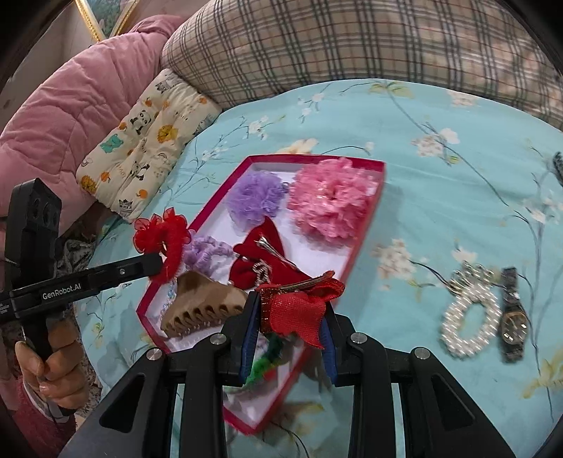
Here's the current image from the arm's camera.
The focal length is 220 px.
Estimate how far from the lens the lilac pom-pom @ (257, 196) is. I need it in cm. Round it.
Answer: 25 centimetres
how much deeper in the frame is the dark red velvet bow @ (260, 261) than the surface at (375, 407)
I need it in cm. Round it.
Answer: 16 centimetres
What's the distance to the pink pom-pom flower @ (331, 204) from the camera position? I need it in cm. Round it.
Answer: 19 centimetres
Tell me if the surface at (223, 233) is farther away than the surface at (385, 260). (yes/no)
Answer: Yes
